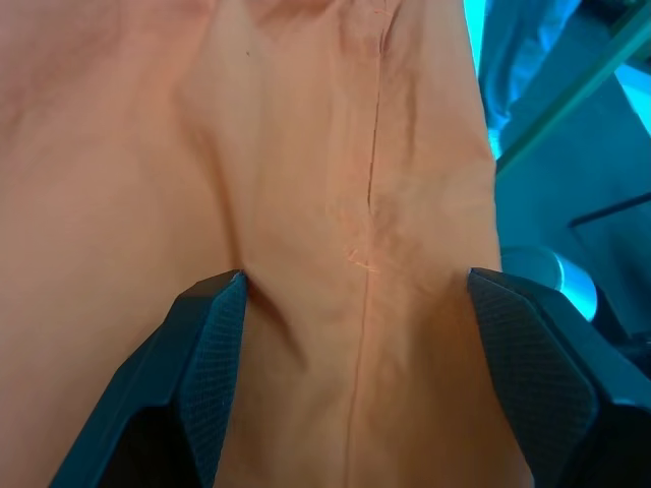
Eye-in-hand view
Pixel (196, 344) has a depth from the camera of 7 cm.
In camera coordinates, pixel (228, 351) has a depth of 8 cm.
A string stretched from pixel (293, 289) to pixel (501, 285) would measure 5 cm.
